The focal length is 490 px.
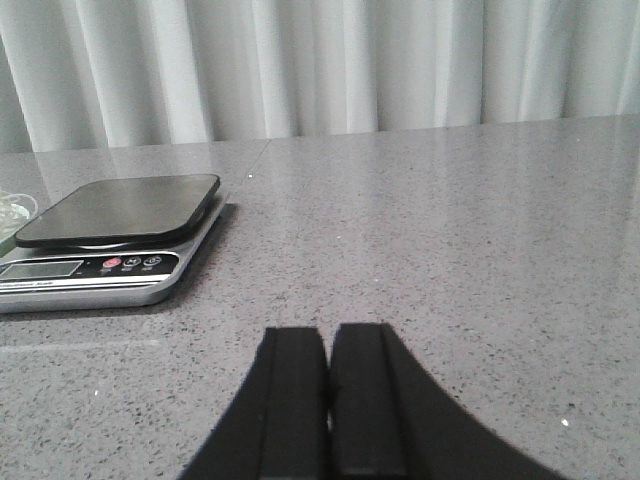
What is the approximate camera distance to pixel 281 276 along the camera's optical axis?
0.358 meters

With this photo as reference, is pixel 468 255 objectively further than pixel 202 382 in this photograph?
Yes

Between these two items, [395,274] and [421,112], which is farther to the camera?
[421,112]

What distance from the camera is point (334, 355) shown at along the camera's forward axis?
0.316 ft

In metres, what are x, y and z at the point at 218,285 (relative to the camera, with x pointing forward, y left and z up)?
(0.354, 0.071, -0.041)

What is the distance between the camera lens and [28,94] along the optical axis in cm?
79.2

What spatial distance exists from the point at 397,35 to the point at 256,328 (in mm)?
573

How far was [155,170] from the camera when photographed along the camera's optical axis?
2.137 feet

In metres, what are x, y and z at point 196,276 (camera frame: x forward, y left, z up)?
(0.368, 0.090, -0.036)

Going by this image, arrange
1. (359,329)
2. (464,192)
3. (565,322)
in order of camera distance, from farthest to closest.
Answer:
(464,192), (565,322), (359,329)

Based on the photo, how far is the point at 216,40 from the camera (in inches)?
29.88

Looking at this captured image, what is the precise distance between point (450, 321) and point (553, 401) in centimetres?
7.4

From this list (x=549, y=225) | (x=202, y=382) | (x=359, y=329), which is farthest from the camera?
(x=549, y=225)

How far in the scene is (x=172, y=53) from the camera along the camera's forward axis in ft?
2.481

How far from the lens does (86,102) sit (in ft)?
2.672

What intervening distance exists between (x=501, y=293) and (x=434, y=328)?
2.35 inches

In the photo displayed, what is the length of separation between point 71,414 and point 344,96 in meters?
0.624

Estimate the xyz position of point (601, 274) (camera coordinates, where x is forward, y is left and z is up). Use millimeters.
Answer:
(328, -188, -30)

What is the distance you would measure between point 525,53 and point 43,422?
0.730 m

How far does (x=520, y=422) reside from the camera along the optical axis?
0.219m

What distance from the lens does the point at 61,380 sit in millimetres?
271

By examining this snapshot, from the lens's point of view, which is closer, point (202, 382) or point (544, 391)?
point (544, 391)

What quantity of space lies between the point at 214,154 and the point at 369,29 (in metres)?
0.288
